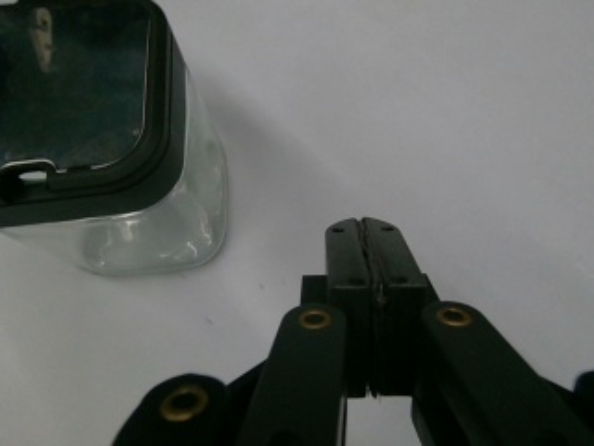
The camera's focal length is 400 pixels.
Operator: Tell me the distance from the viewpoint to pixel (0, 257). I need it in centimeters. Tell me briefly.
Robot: Relative to the camera, pixel (0, 257) sits at a depth of 20.2 centimeters.
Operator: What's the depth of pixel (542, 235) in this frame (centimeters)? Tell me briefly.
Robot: The estimated depth of pixel (542, 235) from the camera is 18.6 centimeters.
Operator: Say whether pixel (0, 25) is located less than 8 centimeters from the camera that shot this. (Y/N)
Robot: N.
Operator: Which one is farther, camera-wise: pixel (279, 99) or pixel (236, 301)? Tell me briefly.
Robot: Between pixel (279, 99) and pixel (236, 301), the more distant from the lens is pixel (279, 99).
